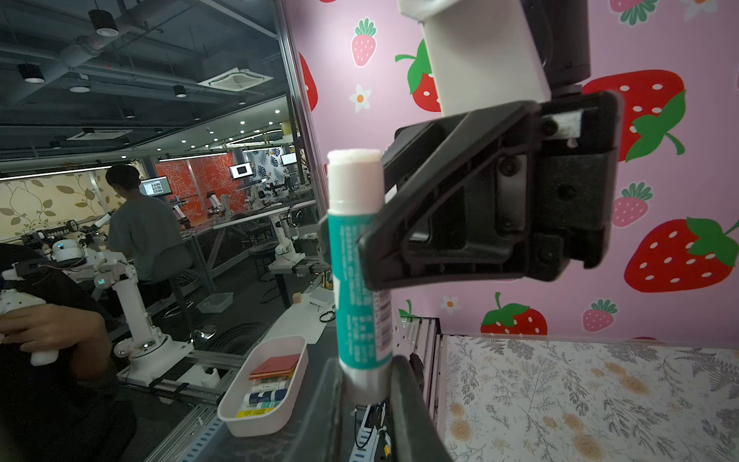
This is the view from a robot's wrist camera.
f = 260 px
**Check: the white tray near column 239, row 416 nearer than 1000 mm to camera?**
yep

**Is the surface at column 128, row 375 at less than 300 mm from the camera?**
nope

**The surface at column 294, row 324 to the white tray near column 239, row 416, how far?**
343 mm

**Give the depth of the surface at column 580, row 128 relative to the camera.**
101 mm

**Need depth of the surface at column 597, row 258 from the camera.**
110 mm

